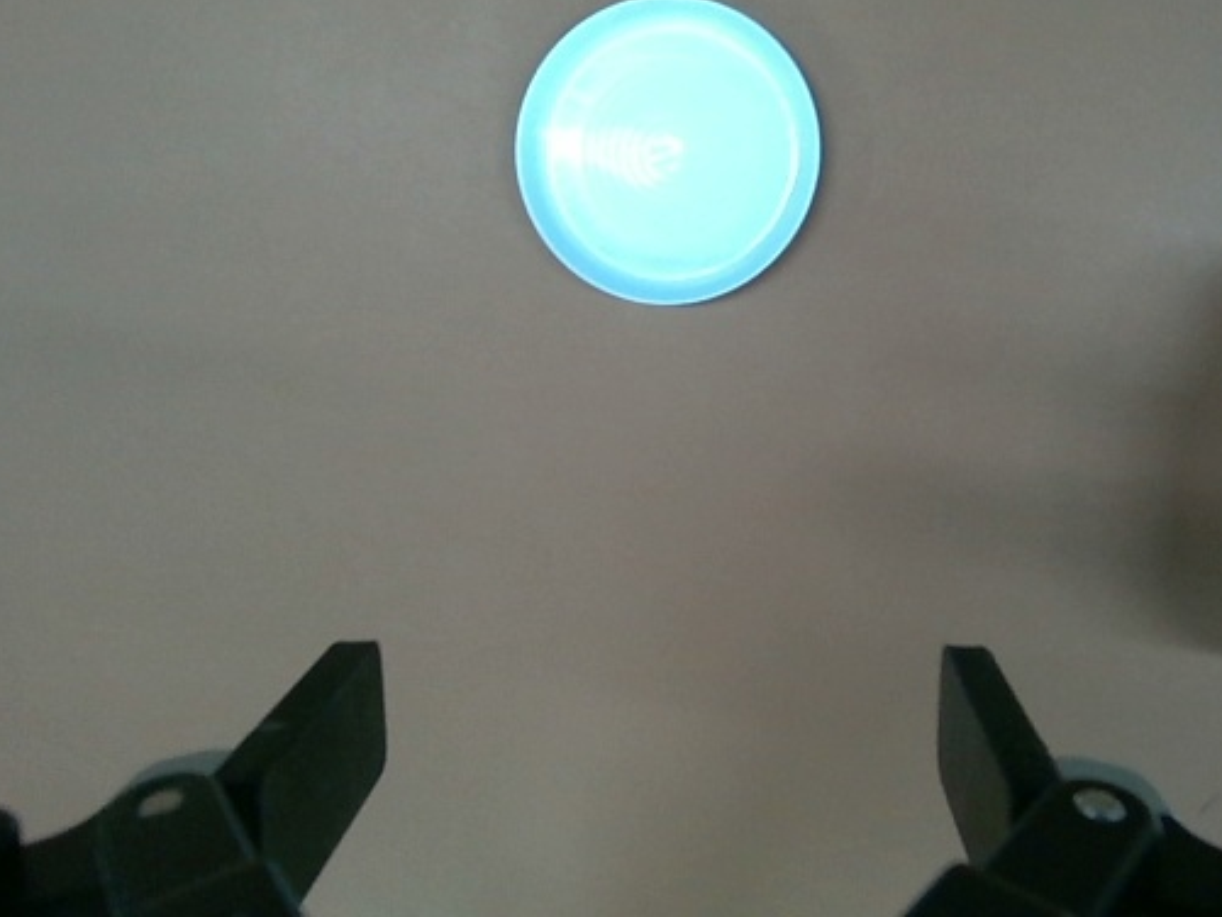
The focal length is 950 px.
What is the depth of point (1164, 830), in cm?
11.0
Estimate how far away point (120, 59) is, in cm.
60.9
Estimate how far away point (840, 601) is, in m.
0.615
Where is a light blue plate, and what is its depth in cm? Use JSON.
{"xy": [667, 123], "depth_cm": 58.2}
